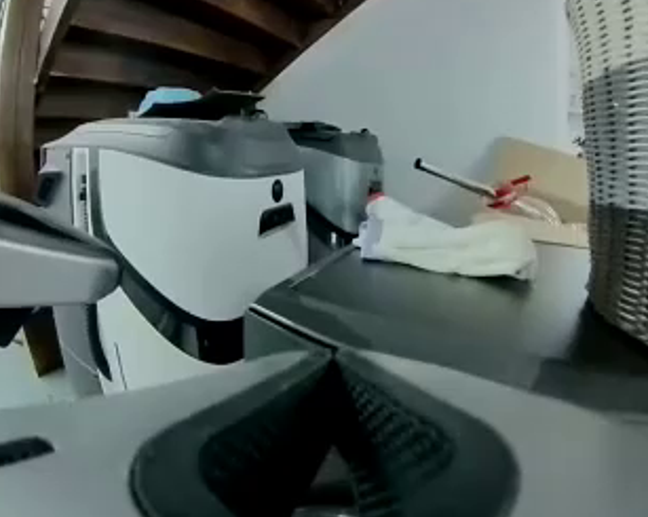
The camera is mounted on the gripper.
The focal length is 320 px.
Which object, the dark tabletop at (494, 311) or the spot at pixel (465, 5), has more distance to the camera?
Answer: The spot at pixel (465, 5)
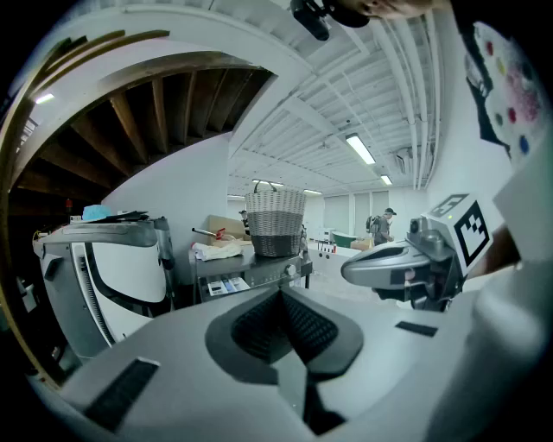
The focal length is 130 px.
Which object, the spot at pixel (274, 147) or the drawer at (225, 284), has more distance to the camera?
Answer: The spot at pixel (274, 147)
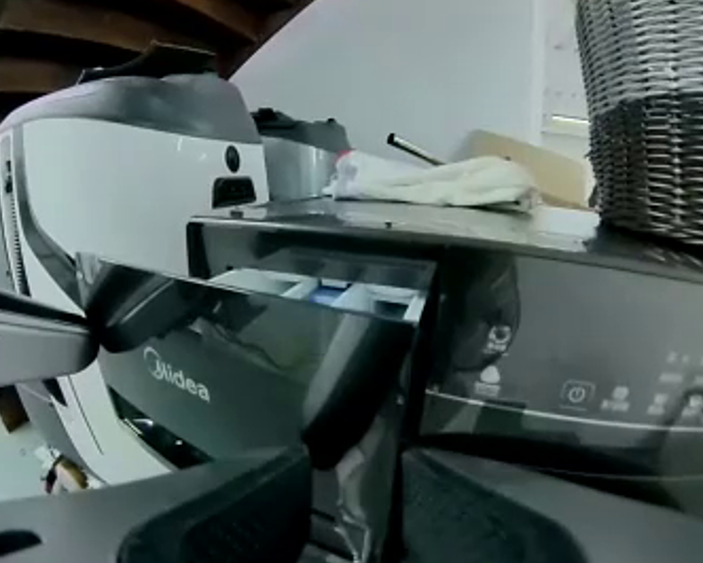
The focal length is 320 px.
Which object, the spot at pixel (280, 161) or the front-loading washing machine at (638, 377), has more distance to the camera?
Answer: The spot at pixel (280, 161)
